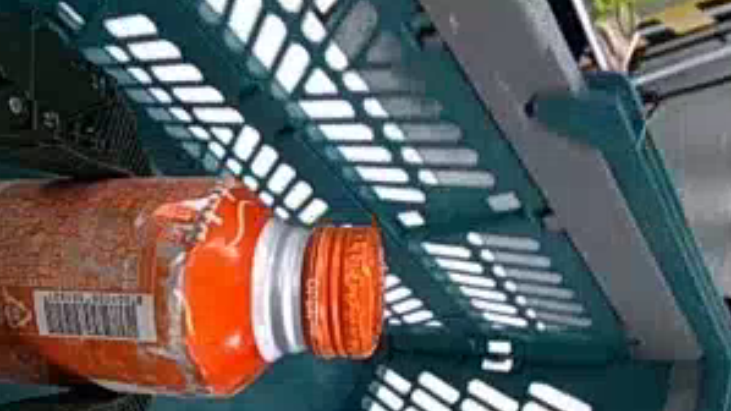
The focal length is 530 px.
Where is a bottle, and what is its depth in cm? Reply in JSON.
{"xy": [135, 285], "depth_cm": 13.5}
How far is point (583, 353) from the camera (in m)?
0.29
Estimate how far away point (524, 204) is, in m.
0.22
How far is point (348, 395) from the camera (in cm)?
41.7
